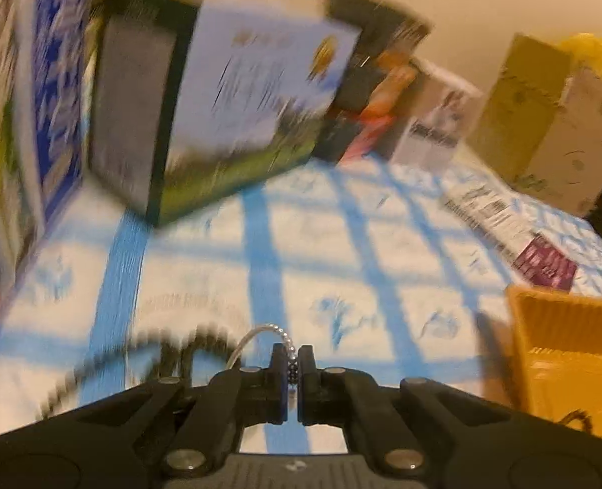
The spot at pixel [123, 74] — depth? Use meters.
About 0.250 meters.
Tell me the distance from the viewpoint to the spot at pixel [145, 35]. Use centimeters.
About 22.4 centimeters.
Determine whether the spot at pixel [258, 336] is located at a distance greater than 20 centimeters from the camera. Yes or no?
Yes.
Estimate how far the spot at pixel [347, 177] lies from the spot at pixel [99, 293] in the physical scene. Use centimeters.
About 36.6 centimeters.
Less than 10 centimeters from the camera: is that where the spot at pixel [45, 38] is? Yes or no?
No.
